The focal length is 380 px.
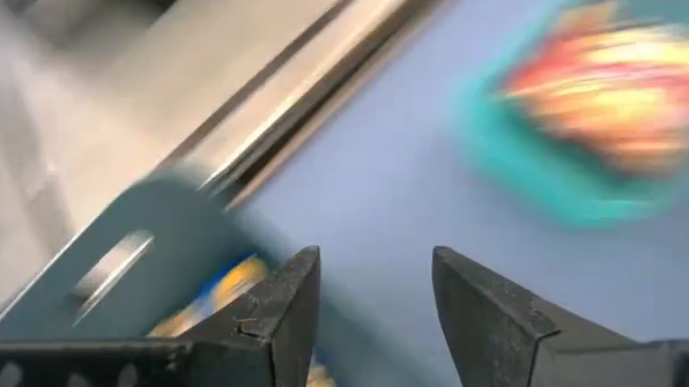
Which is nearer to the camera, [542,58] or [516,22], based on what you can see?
[542,58]

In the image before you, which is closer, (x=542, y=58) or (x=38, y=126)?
(x=542, y=58)

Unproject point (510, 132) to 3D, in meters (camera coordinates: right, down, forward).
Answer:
(0.123, -0.046, 0.279)

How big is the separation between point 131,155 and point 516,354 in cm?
186.6

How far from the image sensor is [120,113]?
5.882ft

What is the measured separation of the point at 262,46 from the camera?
171.3cm

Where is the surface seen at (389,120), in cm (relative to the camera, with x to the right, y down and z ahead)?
(3.9, -6.4, 33.0)

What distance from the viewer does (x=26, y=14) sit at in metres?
2.27

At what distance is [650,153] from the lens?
22.0 centimetres

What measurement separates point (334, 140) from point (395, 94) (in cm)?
7.0

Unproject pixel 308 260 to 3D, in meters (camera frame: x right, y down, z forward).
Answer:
(-0.009, 0.017, 0.094)

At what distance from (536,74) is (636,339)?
0.18 metres

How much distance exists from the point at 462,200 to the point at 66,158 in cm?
205.2

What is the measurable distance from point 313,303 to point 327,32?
5.591 feet

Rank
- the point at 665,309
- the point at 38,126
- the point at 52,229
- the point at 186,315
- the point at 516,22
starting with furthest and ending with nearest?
the point at 38,126 → the point at 52,229 → the point at 516,22 → the point at 186,315 → the point at 665,309

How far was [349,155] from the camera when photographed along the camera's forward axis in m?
0.33

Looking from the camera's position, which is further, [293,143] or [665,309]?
[293,143]

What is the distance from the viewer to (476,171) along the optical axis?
0.29 m

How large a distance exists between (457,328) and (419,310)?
0.583 feet

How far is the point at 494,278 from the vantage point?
3.24 inches

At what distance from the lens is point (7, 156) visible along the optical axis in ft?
6.21

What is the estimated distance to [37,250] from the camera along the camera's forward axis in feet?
5.09

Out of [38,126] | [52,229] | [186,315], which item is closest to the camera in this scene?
[186,315]
